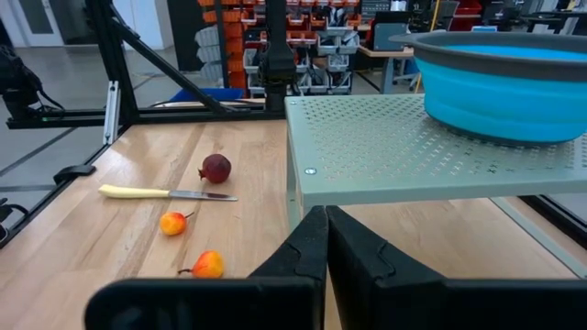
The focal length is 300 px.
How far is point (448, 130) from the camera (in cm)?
29.8
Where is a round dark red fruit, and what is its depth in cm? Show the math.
Location: (216, 166)
Endpoints: (210, 182), (219, 154)
Size in pixels = sqrt((219 - 210)**2 + (182 - 154)**2) = 29 px
True size ~ 4.8 cm
Depth = focal length * true size / size in pixels = 300 * 4.8 / 29 = 49.7 cm
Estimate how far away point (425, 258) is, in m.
0.349
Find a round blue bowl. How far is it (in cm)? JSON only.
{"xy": [504, 79], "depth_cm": 22.3}
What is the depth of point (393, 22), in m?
2.117
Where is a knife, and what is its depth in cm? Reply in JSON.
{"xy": [113, 192], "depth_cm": 45.2}
